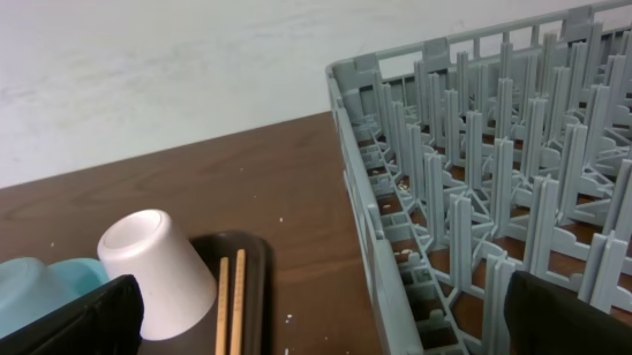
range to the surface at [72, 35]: 20.5 inches
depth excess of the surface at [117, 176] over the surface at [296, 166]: 3.4 inches
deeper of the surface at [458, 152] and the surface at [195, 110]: The surface at [195, 110]
